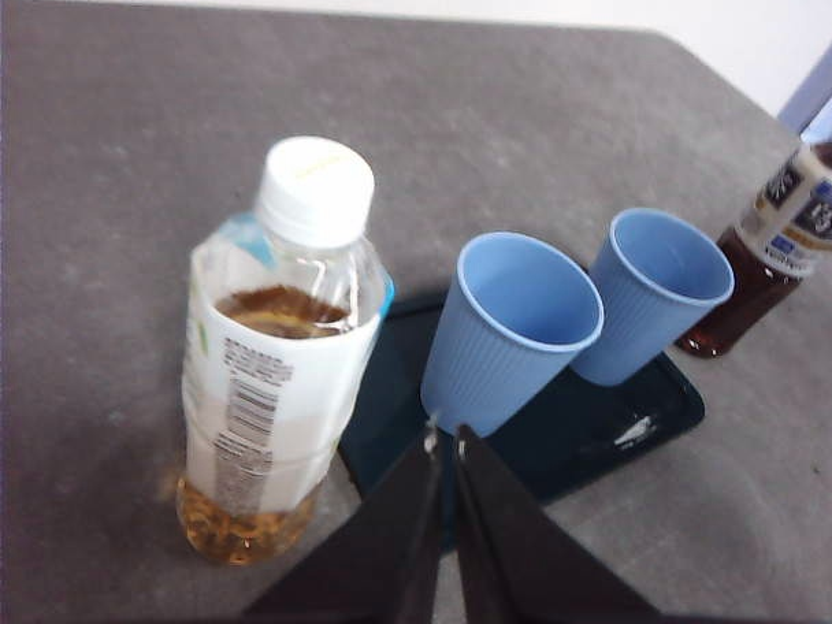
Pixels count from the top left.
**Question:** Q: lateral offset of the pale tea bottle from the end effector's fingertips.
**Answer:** left by 50 mm

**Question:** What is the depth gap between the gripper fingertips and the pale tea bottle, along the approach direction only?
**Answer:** ~60 mm

